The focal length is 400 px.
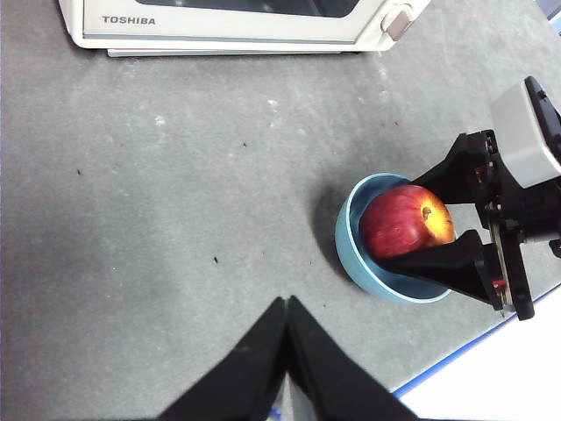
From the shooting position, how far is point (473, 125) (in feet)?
1.899

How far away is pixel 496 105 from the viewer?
277mm

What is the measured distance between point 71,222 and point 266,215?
0.156 metres

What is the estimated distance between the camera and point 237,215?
0.353 m

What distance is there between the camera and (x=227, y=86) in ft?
1.352

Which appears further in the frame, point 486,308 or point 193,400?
point 486,308

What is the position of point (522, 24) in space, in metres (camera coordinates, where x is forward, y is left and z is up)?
(0.823, -0.487, 0.384)

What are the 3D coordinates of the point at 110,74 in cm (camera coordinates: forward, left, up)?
(35.9, 15.9, 12.2)

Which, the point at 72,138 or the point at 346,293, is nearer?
the point at 72,138

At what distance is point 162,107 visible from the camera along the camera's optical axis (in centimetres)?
36.8

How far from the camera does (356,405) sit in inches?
2.64

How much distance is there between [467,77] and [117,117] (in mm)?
533

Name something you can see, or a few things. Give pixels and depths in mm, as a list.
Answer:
- bowl (351, 254): 336 mm
- apple (403, 219): 331 mm
- oven (237, 23): 372 mm

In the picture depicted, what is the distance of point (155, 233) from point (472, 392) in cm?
32.4

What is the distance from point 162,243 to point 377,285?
0.573 feet

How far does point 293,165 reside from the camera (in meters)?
0.405

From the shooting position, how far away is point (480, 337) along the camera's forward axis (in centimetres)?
41.3

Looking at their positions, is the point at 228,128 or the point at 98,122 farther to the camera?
the point at 228,128
